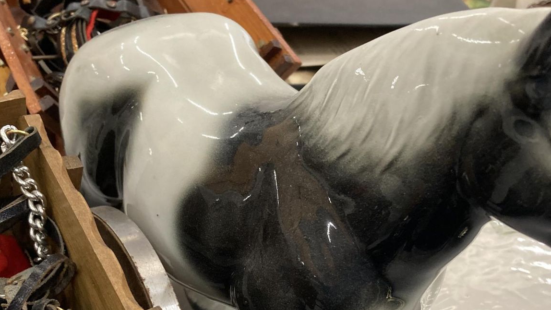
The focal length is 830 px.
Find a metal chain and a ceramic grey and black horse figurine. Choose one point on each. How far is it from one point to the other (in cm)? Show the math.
Metal chain: pixel (29, 195), depth ~ 33.2 cm
Ceramic grey and black horse figurine: pixel (364, 189), depth ~ 27.6 cm
Difference in the image plane ~ 12.8 cm
Depth difference = 33.2 - 27.6 = 5.6 cm
Straight-line distance = sqrt(difference in the image plane**2 + depth difference**2) = sqrt(12.8**2 + 5.6**2) = 14.0 cm
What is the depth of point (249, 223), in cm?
30.9
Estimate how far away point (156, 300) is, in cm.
31.6
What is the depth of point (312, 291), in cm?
29.3
